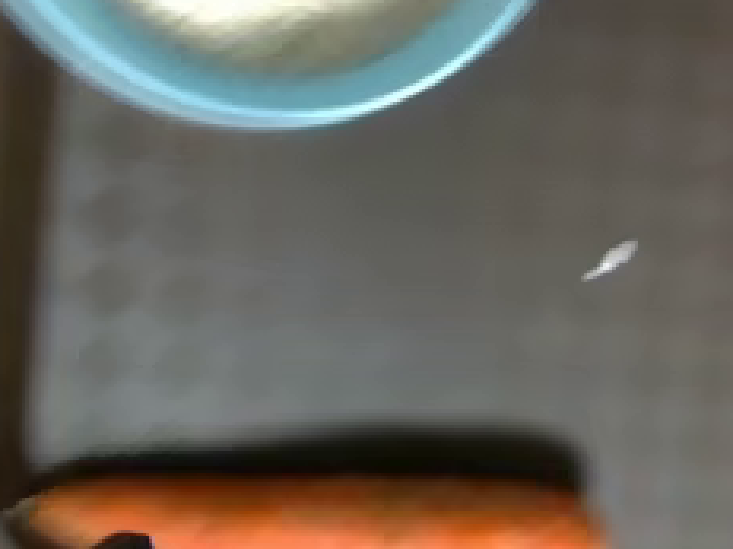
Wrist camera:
quick q: the spot at 290,252 farther from cam than the spot at 468,42?
1) No
2) Yes
2)
how far away is the spot at 49,385 from the camera in this shot
1) 4.6 inches
2) 9.9 inches
2)
How far off is the spot at 369,318 from whoever took this picture?
1) 14.3 inches
2) 9.9 inches
2)
How far from the camera would you say the spot at 633,464 is?
1) 10.3 inches
2) 4.7 inches
1)
Tell me how far into the scene the spot at 46,499 sits, measured from the camera.
1) 5.7 inches
2) 16.9 inches
3) 9.8 inches
4) 3.3 inches
3)
Distance, the spot at 49,385 to the spot at 633,464?
1) 3.3 inches
2) 5.6 inches
2)
If I drew a straight line from the spot at 468,42 to the spot at 290,252, how long would it be?
1) 2.9 inches
2) 4.6 inches
3) 1.8 inches
4) 7.5 inches
1)
